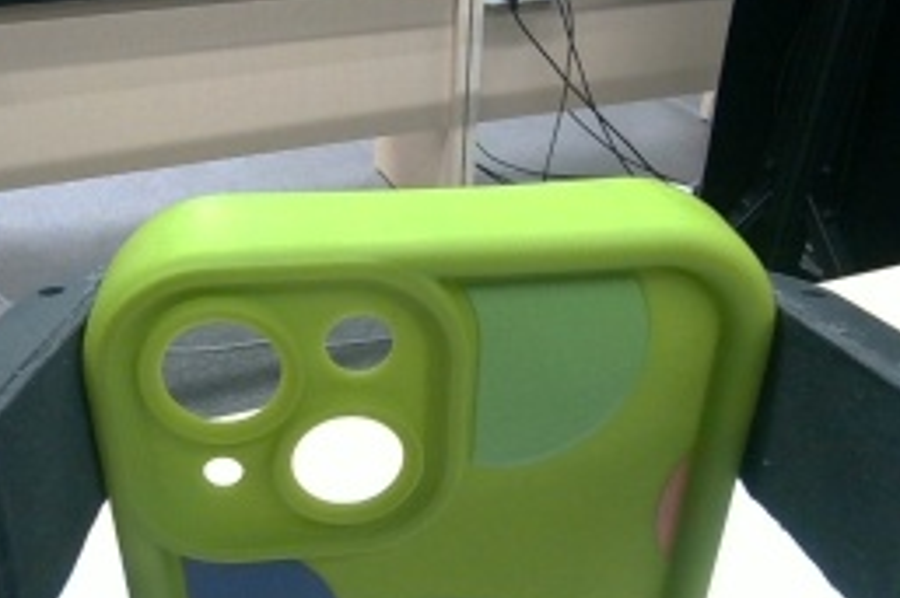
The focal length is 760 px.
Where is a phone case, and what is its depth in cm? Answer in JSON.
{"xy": [442, 508], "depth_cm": 8.6}
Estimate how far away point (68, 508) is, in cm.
7.9
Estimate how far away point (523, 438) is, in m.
0.084
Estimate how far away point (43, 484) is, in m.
0.074
